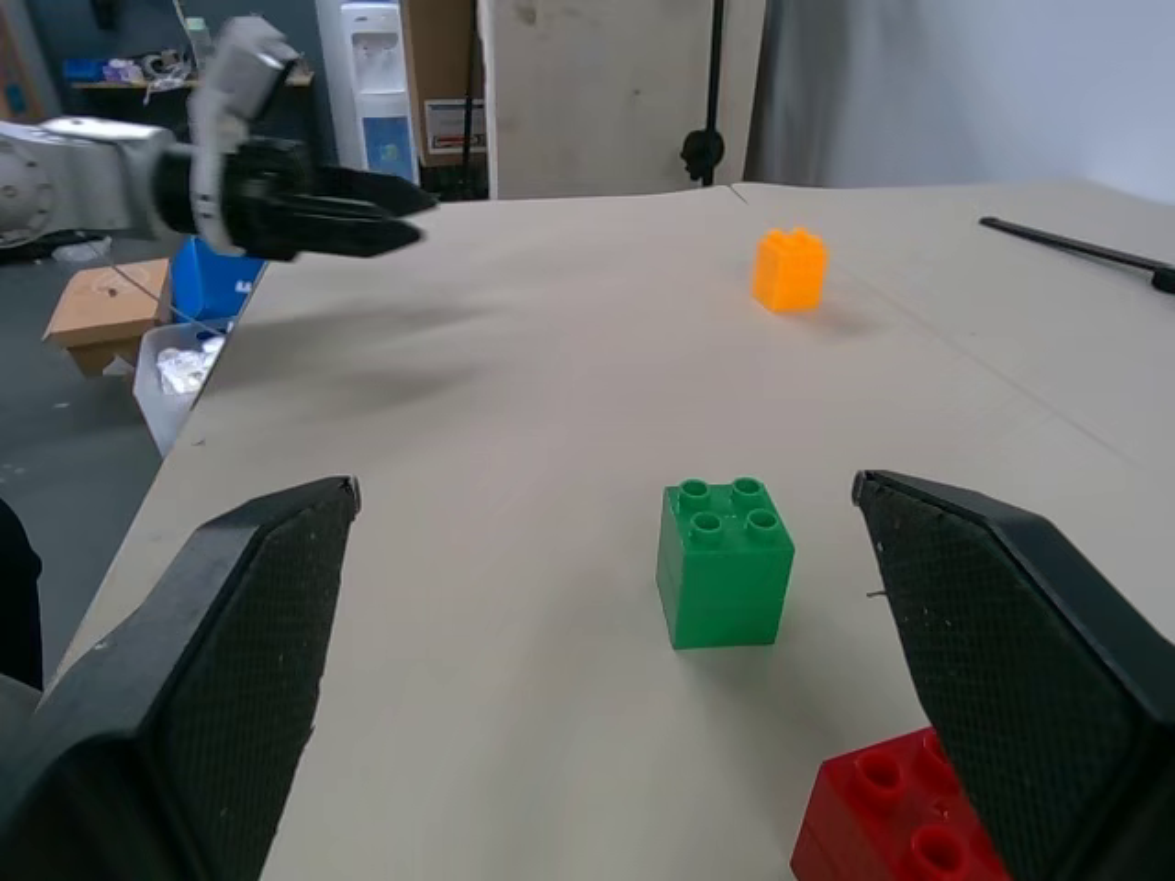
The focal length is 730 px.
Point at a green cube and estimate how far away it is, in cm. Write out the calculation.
Location: (726, 562)
Opposite edges: (722, 485), (728, 647)
Span in pixels = √((728 − 722)² + (647 − 485)²) = 162 px
Physical span ≈ 4.8 cm
Depth = focal length × physical span / span in pixels = 730 × 4.8 / 162 = 21.6 cm
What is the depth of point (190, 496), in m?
0.28
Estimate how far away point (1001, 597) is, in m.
0.07
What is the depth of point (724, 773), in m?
0.18
